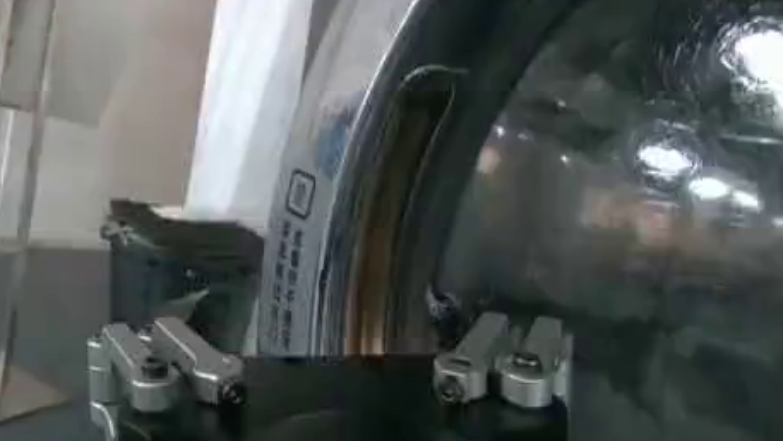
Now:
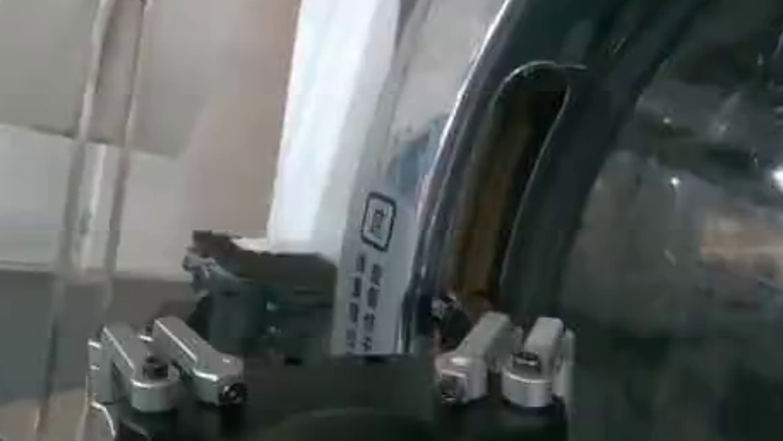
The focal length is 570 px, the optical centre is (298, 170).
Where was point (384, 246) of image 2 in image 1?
[305, 215]
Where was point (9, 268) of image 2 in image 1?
out of view
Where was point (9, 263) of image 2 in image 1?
out of view
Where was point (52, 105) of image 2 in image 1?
out of view
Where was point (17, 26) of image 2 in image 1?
out of view
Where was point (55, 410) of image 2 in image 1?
out of view
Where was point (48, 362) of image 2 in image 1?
out of view
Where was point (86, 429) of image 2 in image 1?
out of view
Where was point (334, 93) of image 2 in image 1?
[254, 63]
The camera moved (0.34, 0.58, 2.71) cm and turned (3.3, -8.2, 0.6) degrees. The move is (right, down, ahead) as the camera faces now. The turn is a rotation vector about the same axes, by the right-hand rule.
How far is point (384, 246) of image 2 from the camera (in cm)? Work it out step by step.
Same point in image 1: (305, 215)
Lens distortion: small
With the camera's turn undone = (305, 215) rotated by (-3.3, 8.2, -0.6) degrees = (388, 249)
Disparity in x = 388 - 384 = 4 px, too small to triangulate
Depth ≈ 25.2 cm
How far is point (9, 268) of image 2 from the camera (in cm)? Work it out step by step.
Same point in image 1: out of view, so can't triangulate
Depth ≈ 248.6 cm
